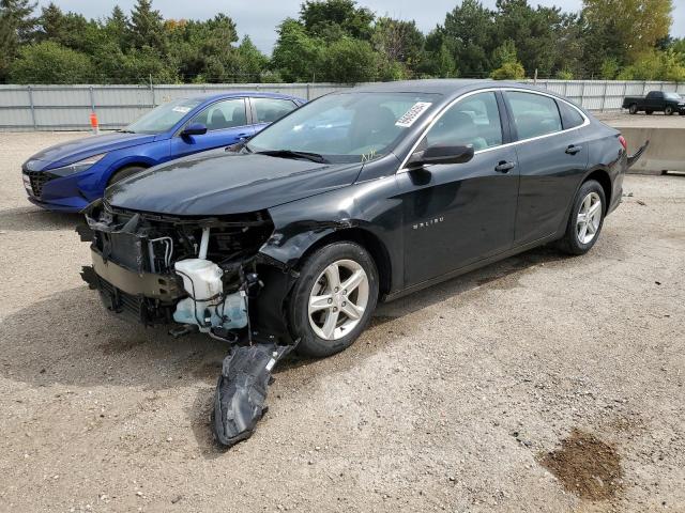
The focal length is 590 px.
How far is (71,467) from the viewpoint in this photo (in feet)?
8.87

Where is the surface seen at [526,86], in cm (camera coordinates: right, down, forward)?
(163, -152, 522)

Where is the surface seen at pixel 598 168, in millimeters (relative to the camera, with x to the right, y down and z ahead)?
(2406, -829, 5520)

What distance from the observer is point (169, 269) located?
3363 mm

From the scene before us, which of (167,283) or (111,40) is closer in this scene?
(167,283)

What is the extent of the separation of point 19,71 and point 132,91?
15018mm

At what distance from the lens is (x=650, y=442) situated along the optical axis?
287 centimetres

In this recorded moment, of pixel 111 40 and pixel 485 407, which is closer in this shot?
pixel 485 407

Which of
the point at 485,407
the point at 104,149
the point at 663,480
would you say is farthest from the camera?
the point at 104,149

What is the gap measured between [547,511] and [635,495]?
0.43 m

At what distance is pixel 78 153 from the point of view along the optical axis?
7.04 m

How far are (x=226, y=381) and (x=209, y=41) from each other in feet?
141

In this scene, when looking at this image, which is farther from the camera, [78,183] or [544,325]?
[78,183]

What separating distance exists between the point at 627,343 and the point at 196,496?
9.62ft

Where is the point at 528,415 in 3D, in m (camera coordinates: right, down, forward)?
(0.98, 0.84, 3.10)

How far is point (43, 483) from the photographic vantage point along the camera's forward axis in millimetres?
2598

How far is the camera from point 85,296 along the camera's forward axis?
4.85 metres

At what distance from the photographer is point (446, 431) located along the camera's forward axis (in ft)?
9.72

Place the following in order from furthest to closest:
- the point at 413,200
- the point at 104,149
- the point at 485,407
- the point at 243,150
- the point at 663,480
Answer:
1. the point at 104,149
2. the point at 243,150
3. the point at 413,200
4. the point at 485,407
5. the point at 663,480

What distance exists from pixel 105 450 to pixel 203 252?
1.13 m

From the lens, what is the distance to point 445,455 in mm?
2775

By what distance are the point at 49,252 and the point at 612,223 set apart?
649 cm

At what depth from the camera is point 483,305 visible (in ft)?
15.1
